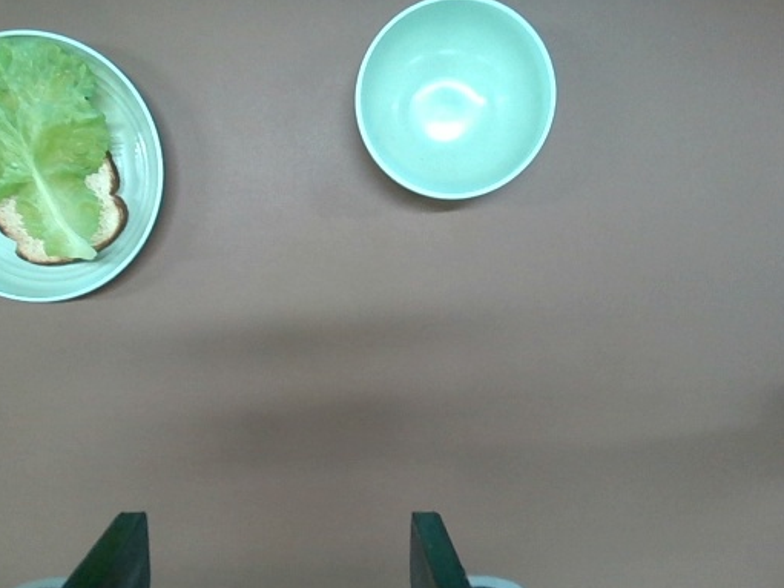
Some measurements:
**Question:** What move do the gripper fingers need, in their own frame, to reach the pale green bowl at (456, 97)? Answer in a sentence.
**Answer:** The pale green bowl is 0.114 metres right, 0.196 metres up and 0.294 metres forward.

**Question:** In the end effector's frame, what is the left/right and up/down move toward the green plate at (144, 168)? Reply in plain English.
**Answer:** 0.122 metres left and 0.147 metres up to line up with the green plate.

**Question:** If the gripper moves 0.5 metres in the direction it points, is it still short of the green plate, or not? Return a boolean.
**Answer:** False

